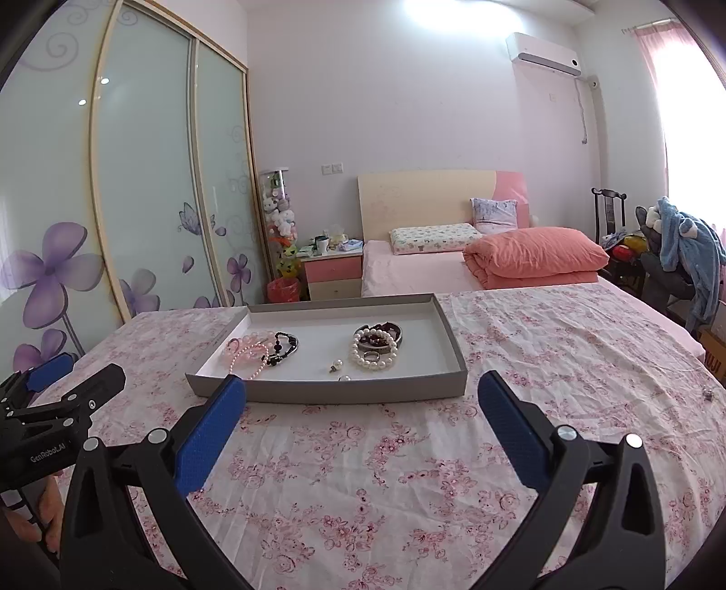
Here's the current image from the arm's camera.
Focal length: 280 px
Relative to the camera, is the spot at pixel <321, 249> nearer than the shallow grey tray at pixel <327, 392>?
nope
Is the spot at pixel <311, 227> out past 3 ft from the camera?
yep
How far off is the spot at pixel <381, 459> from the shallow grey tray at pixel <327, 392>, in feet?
0.3 ft
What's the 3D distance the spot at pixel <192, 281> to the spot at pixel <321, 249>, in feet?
3.4 ft
